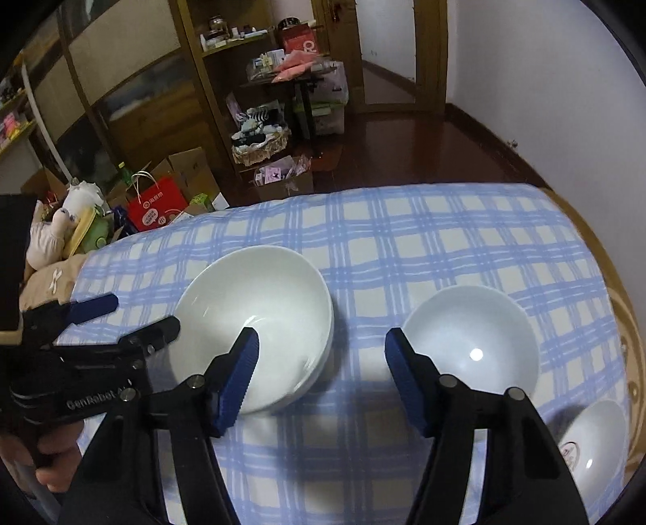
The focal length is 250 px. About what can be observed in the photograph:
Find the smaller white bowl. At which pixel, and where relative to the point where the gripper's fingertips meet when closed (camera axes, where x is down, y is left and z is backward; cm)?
(472,339), offset (2.3, -12.4, -4.4)

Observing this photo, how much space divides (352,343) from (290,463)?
0.375 ft

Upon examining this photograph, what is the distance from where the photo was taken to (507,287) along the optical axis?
196 mm

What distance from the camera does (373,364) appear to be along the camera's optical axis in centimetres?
19.0

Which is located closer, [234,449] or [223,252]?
[234,449]

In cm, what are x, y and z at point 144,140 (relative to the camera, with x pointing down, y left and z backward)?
(-70.9, 99.1, -98.9)

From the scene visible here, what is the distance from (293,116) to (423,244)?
51.79 inches

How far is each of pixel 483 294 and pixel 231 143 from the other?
1248 mm

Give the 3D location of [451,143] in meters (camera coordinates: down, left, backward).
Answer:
(-0.769, -0.805, -1.257)

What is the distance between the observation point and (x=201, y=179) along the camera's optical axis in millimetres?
988

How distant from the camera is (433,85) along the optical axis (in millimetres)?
1343

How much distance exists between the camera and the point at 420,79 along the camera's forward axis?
4.331 ft

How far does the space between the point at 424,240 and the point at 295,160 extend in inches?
35.98

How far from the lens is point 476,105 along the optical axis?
117.4cm

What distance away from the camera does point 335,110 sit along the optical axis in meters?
1.198

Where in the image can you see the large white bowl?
(254, 323)

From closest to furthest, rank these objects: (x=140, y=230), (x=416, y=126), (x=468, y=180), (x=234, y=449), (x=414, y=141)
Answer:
(x=234, y=449), (x=140, y=230), (x=468, y=180), (x=414, y=141), (x=416, y=126)

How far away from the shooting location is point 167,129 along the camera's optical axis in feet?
3.207

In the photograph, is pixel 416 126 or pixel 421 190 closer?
pixel 421 190
